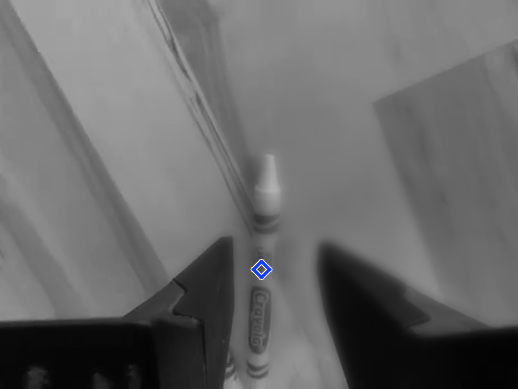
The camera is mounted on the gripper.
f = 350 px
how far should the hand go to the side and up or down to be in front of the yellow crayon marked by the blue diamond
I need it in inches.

left by 0.3 inches, then down by 0.4 inches

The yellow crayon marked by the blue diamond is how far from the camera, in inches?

about 4.7 inches

